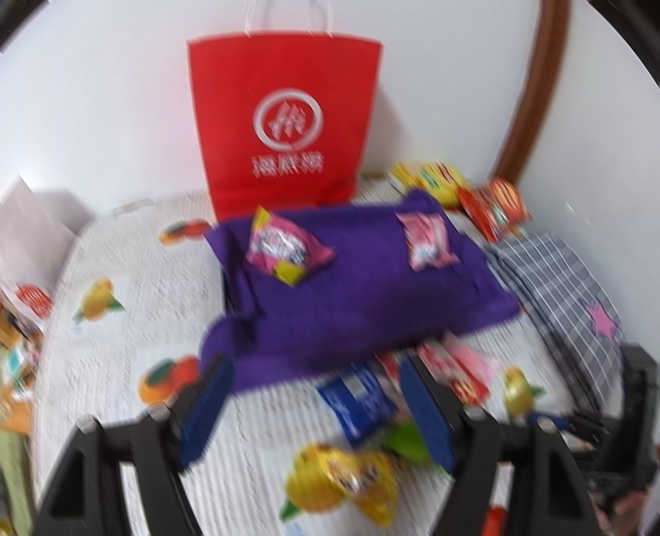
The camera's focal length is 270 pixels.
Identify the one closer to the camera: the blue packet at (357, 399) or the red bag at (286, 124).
The blue packet
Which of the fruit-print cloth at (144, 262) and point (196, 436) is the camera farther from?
The fruit-print cloth at (144, 262)
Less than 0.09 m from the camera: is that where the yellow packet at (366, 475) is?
Nope
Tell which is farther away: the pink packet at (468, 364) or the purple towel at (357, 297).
The purple towel
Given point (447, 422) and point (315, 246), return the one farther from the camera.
Point (315, 246)
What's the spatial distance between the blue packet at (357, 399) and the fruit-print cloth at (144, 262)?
0.329 m
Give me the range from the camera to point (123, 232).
0.362 m
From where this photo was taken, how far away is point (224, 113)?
0.269 m
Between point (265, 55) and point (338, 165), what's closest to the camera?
Point (265, 55)
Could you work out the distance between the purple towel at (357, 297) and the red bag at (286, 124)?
0.230 m
